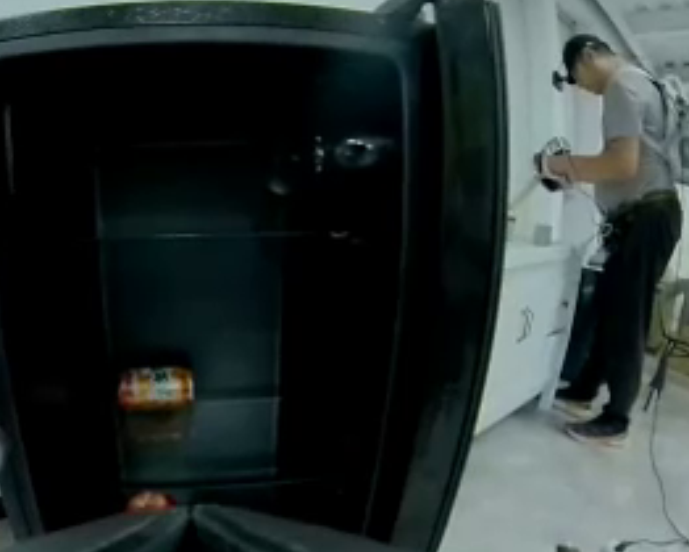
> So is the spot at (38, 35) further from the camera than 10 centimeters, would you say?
Yes
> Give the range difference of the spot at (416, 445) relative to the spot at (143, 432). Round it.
-21 centimeters
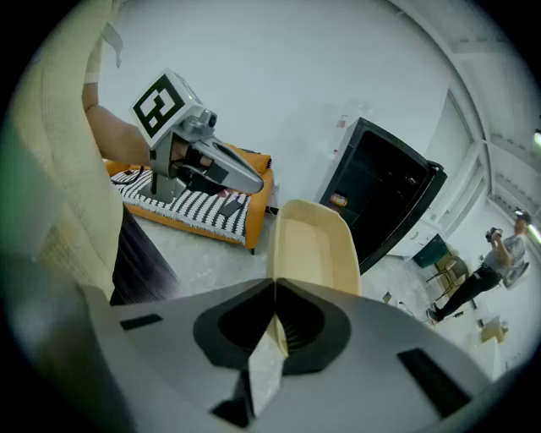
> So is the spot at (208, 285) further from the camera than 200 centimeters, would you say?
No
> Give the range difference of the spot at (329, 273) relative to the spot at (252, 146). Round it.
-87 centimeters
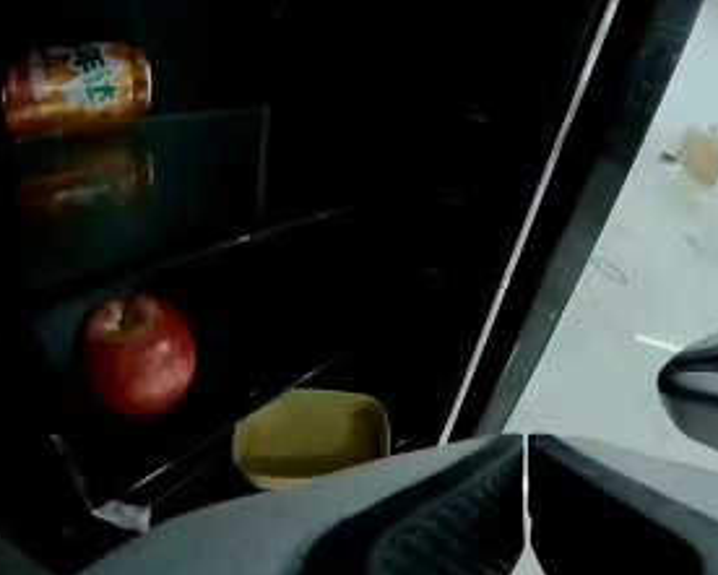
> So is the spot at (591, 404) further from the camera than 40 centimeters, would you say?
Yes
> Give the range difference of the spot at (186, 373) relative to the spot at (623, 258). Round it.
-136 centimeters
